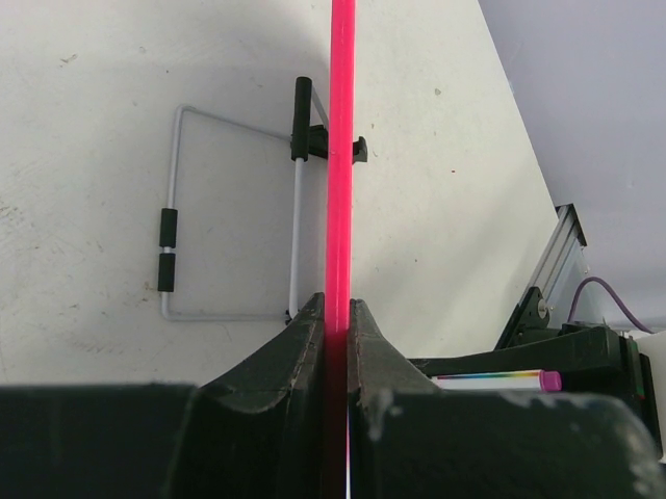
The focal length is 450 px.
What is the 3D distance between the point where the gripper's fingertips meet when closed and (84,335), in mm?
201

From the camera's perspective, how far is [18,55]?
0.866 feet

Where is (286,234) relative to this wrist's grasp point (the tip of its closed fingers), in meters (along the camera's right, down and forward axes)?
(-0.040, -0.031, 0.229)

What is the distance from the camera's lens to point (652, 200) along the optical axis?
0.68 m

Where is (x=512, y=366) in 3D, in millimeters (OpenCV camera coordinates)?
(94, 61, 230)

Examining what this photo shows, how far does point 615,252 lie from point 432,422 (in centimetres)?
89.4

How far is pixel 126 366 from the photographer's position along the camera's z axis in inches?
11.43

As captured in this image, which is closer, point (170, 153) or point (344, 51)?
point (344, 51)

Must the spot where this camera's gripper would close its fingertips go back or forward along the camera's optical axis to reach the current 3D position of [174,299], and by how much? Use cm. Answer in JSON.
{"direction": "forward", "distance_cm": 16.4}

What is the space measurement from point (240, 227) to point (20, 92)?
0.511 ft

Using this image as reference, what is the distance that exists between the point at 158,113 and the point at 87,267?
0.372 ft

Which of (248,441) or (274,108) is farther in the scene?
(274,108)

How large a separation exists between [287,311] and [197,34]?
221 mm

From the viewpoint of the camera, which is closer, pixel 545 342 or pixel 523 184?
pixel 545 342

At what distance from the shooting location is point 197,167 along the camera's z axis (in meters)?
0.33

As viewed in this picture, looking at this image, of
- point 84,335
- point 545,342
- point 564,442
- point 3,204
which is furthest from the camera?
point 84,335

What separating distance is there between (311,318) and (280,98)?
0.30m

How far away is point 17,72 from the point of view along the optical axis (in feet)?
0.86

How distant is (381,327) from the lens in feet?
1.47

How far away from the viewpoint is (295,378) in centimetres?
8.2

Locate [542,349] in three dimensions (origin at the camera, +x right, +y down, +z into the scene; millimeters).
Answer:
(109, 52, 226)

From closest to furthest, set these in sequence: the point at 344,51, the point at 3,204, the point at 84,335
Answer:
the point at 344,51, the point at 3,204, the point at 84,335

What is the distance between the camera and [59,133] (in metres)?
0.28

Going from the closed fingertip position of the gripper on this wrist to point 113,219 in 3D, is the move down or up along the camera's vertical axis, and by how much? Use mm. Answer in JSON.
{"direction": "up", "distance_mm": 38}

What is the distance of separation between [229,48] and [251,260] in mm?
165

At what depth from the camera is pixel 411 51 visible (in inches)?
19.93

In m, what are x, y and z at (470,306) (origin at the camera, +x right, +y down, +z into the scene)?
(0.175, 0.072, 0.560)
